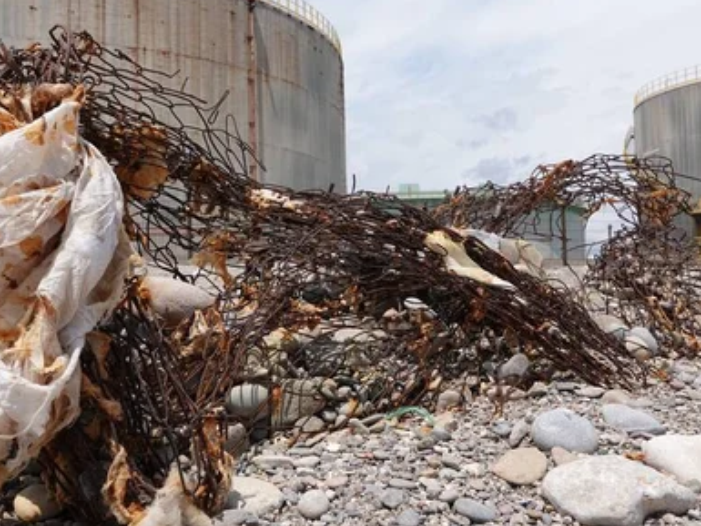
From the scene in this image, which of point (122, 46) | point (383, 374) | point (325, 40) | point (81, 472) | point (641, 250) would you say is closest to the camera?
point (81, 472)

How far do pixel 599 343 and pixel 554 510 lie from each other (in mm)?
1742

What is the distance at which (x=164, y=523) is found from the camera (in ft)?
7.38

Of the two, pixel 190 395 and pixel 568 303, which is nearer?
pixel 190 395

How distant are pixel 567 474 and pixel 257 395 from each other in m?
1.38

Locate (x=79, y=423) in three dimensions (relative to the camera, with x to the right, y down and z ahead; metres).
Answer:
(-0.89, 0.53, 2.49)

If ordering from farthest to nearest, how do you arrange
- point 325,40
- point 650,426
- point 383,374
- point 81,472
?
point 325,40, point 383,374, point 650,426, point 81,472

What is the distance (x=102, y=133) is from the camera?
2981 mm

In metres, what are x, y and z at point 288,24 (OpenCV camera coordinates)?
(-1.20, -4.60, 14.87)

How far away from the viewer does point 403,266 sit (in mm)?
4060

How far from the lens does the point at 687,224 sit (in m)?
22.7

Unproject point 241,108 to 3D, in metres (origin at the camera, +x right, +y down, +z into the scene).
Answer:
(-1.97, -2.78, 13.81)

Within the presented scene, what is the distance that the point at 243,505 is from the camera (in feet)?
8.23

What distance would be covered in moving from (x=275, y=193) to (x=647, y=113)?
2335 centimetres

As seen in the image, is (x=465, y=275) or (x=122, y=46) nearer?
(x=465, y=275)

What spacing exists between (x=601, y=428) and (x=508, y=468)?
57 centimetres

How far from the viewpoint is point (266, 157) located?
1405cm

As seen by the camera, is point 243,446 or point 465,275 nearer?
point 243,446

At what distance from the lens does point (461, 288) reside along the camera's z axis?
3.96 m

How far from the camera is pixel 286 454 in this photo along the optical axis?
307cm

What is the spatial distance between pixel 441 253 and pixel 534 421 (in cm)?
129

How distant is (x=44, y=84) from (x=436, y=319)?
2.22 metres

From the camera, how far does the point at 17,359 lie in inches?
81.1
